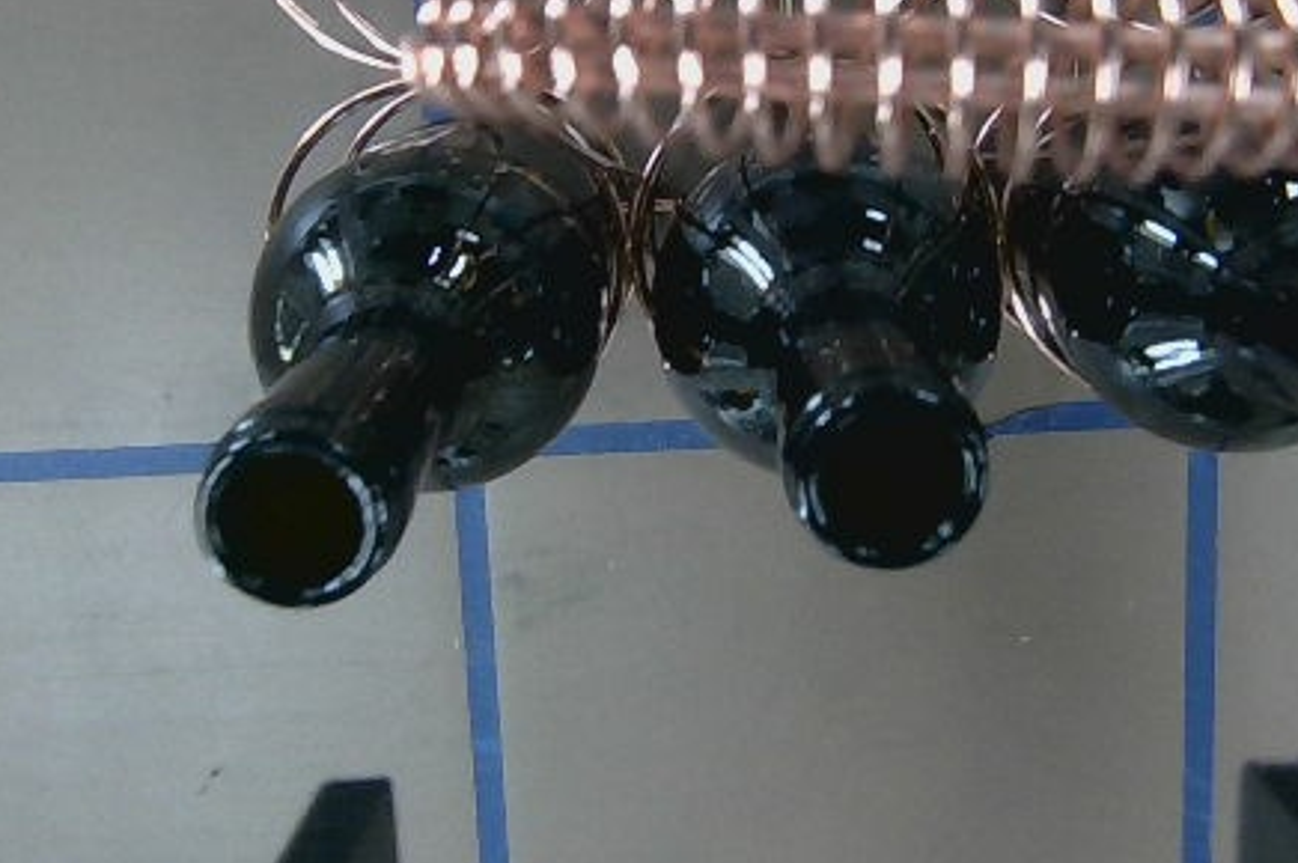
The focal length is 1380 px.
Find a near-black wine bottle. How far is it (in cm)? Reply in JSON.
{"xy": [433, 293], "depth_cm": 25.1}
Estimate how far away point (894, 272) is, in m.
0.257
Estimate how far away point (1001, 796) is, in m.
0.467
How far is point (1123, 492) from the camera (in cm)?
45.0
